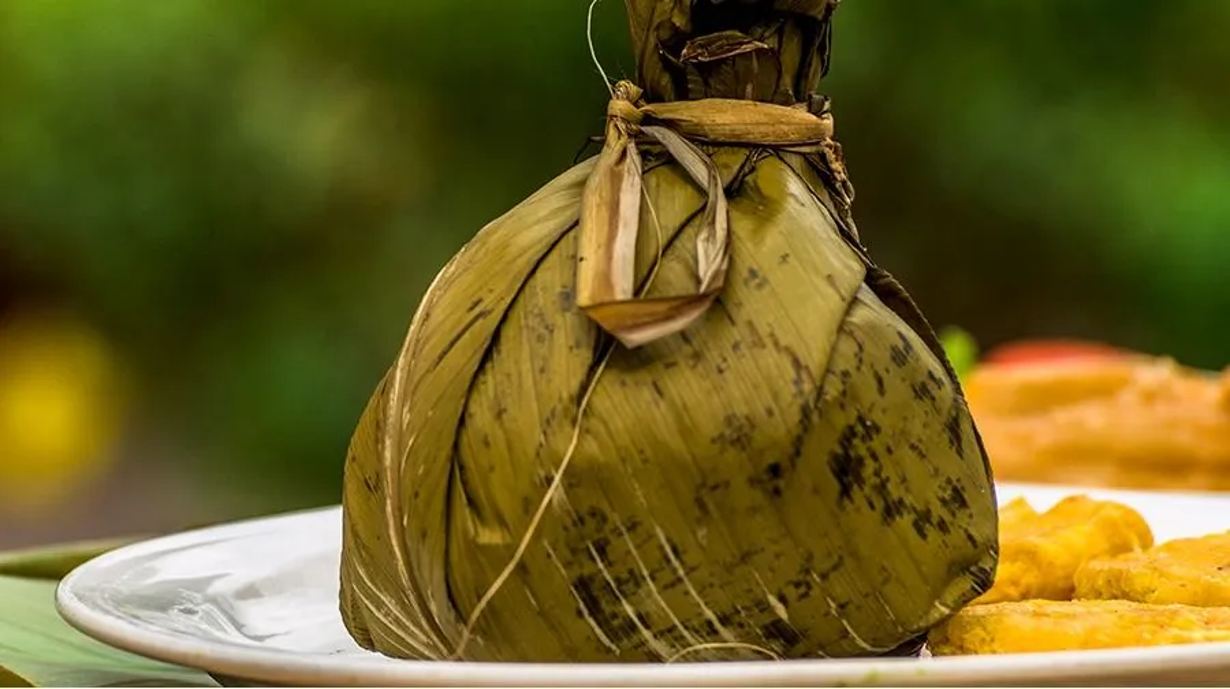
> Where along the depth axis is the golden fried food at (1061, 546), counting from the camera (centimetres)?
44.9 cm.
> the depth at the point at (720, 488) (centimetres)?
38.1 cm.
> From this vantage point, how far off is the point at (673, 394) (centimetres)?
38.1 cm.
> what is distance of the point at (636, 360) to the camera
(in centimetres)
38.4 cm.
